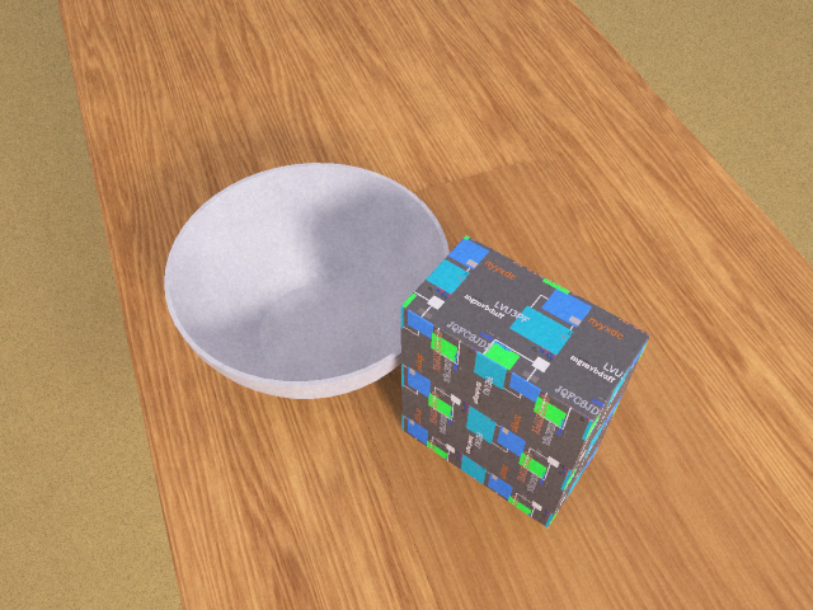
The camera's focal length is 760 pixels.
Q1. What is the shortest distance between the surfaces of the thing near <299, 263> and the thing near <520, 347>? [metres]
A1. 0.006 m

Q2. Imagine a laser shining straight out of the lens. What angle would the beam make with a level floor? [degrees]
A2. 54°

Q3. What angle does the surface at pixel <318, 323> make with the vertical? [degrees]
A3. 90°

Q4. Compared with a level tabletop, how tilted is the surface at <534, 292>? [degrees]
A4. 0°

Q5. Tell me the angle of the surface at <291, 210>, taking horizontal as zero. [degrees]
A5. 63°

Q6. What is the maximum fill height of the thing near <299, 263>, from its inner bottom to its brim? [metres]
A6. 0.104 m

